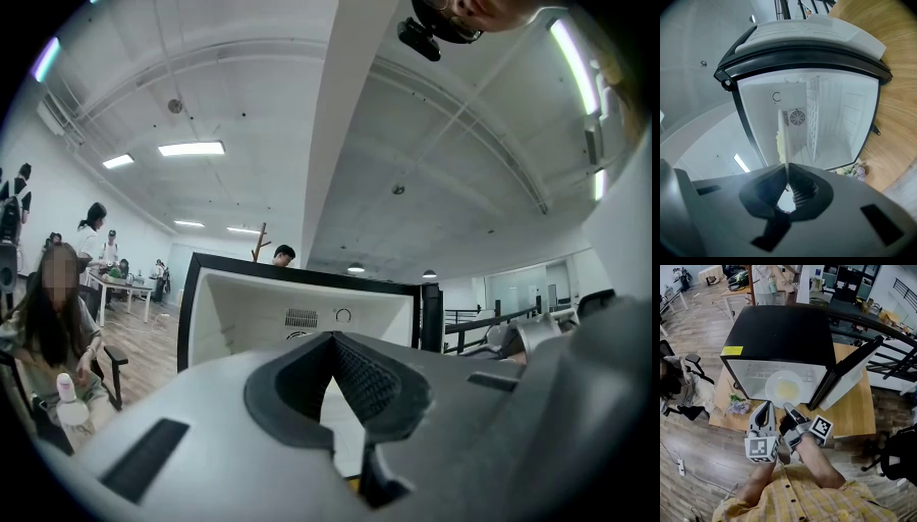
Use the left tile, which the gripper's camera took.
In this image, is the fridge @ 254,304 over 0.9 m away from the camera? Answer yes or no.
no
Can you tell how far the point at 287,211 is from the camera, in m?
4.324 m
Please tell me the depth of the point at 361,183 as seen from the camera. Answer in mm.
2825 mm
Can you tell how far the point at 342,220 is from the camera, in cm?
413.1 cm
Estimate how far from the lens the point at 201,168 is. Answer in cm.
255.3 cm
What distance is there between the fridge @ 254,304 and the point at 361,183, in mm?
3063 mm
